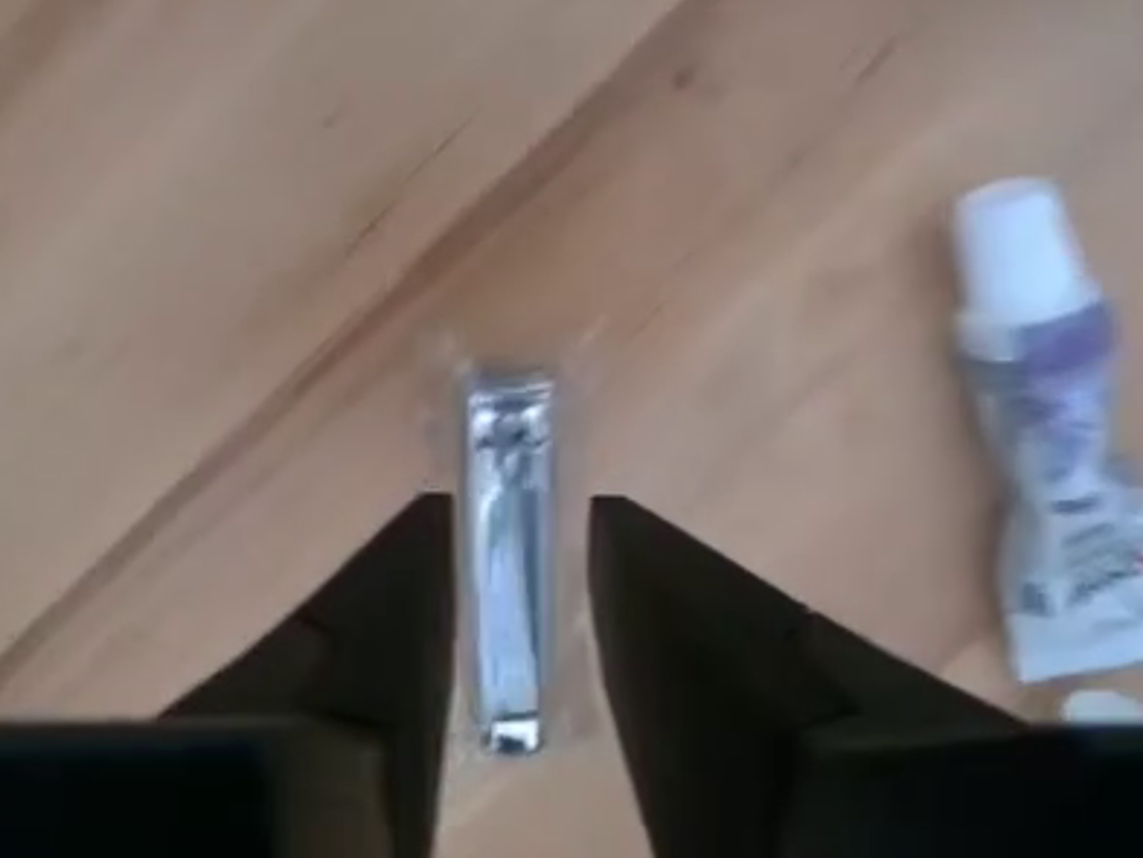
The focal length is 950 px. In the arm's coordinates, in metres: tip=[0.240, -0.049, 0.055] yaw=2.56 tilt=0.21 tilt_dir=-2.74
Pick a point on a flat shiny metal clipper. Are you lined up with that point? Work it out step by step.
Flat shiny metal clipper: at (510, 548)
Where the gripper would land: (460, 429)
Offset right in the picture ≈ 0.009 m
Offset up in the picture ≈ -0.023 m
Picture right, in the arm's axes = (cos(yaw), sin(yaw)) = (cos(2.56), sin(2.56)) = (-0.836, 0.549)
Picture up, in the arm's axes = (-sin(yaw), cos(yaw)) = (-0.549, -0.836)
Move = offset right × picture right + offset up × picture up = 0.009 × (-0.836, 0.549) + (-0.023) × (-0.549, -0.836) = (0.005, 0.024) m
Target = tip + move = (0.240, -0.049) + (0.005, 0.024) = (0.245, -0.025) m
Distance to move = √(0.005² + 0.024²) = 0.025 m
Lined up (within 0.02 m)? 0.025 ≥ 0.02, so no
